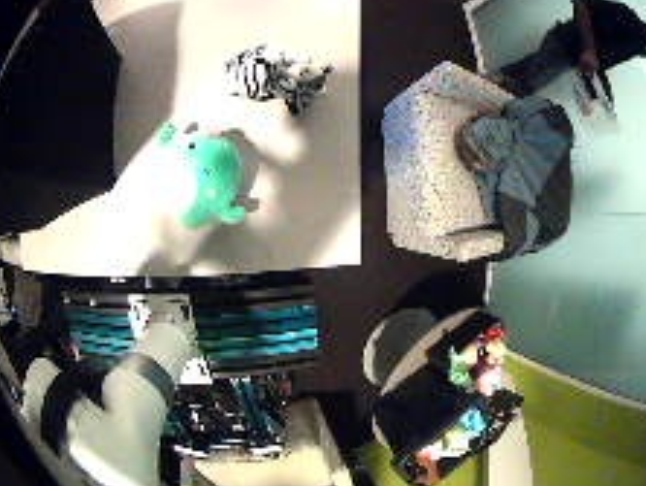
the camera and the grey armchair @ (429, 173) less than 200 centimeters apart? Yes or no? Yes
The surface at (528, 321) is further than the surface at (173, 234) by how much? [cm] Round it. 88
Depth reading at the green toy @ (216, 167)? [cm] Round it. 25
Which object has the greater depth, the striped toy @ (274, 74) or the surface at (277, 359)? surface at (277, 359)
